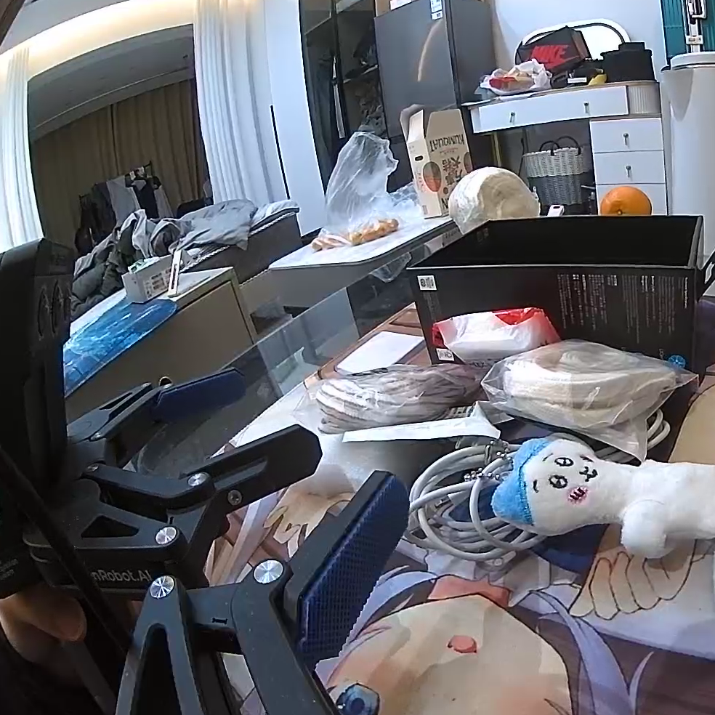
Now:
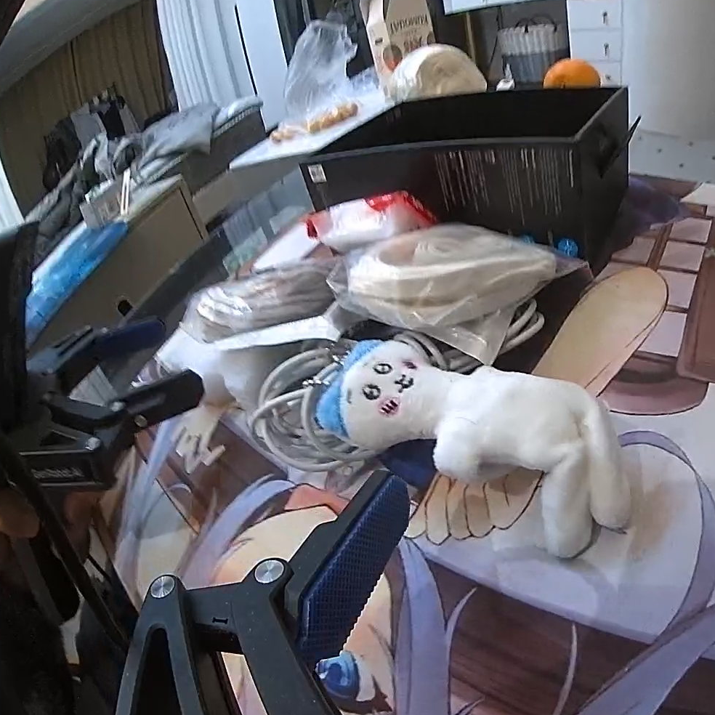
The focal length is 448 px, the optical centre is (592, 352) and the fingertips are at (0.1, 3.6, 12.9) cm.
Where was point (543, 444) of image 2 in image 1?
out of view
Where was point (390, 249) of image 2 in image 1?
[542, 358]
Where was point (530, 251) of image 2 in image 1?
[653, 365]
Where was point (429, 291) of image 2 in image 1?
[596, 396]
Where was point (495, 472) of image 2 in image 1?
[671, 547]
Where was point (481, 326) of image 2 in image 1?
[630, 428]
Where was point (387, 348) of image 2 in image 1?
[560, 444]
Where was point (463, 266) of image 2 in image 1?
[619, 375]
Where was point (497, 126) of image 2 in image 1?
[595, 251]
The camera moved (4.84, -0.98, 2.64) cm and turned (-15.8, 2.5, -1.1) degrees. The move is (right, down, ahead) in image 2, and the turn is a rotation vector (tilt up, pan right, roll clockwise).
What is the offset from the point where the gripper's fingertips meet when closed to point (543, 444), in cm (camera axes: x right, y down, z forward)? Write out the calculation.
Same point in image 1: out of view, so can't triangulate
Estimated depth ≈ 11.8 cm
Right of the camera = (x - centre x) × depth / focal length = (543 - 592) × 11.8 / 448 = -1.3 cm
Down from the camera = (y - centre y) × depth / focal length = (444 - 352) × 11.8 / 448 = 2.4 cm
From the fingertips = (right, down, depth) - fingertips = (-1.3, 2.4, 11.8) - (0.1, 3.6, 12.9) = (-1.4, -1.2, -1.1) cm
Between the fingers? maybe
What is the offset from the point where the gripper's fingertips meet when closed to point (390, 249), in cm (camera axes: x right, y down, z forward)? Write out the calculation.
Same point in image 1: (542, 358)
Lens distortion: too large to triangulate
Estimated depth ≈ 15.7 cm
Right of the camera ≈ -7.8 cm
Down from the camera ≈ -4.0 cm
From the fingertips = (right, down, depth) - fingertips = (-7.8, -4.0, 15.7) - (0.1, 3.6, 12.9) = (-7.9, -7.6, 2.8) cm
Between the fingers? no
